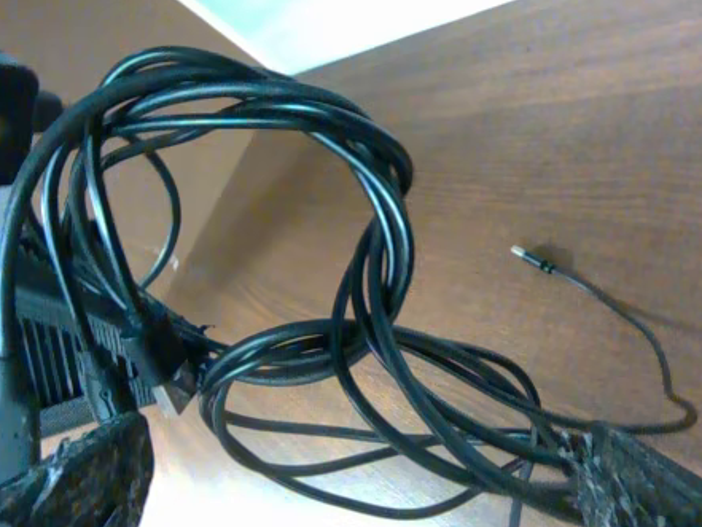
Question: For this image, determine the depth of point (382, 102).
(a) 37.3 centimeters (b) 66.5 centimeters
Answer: b

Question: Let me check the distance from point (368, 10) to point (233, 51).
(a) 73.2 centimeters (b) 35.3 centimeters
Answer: b

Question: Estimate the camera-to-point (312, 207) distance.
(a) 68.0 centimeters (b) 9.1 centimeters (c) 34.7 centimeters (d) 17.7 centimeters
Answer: a

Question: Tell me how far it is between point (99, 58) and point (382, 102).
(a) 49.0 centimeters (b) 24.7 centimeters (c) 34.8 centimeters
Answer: a

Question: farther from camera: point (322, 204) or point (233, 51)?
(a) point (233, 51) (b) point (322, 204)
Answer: a

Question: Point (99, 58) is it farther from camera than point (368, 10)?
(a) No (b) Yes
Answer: b

